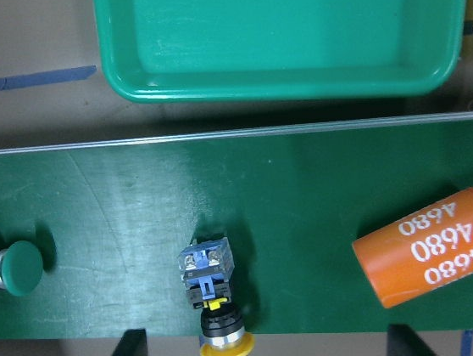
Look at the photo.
> Relative to where the hand is now, is the green button near 22,265 left or right? Answer in a sentence.
I'd say left.
> Is the green button near 22,265 still farther away than 5 cm along the line the tool tip is pointing? Yes or no?
Yes.
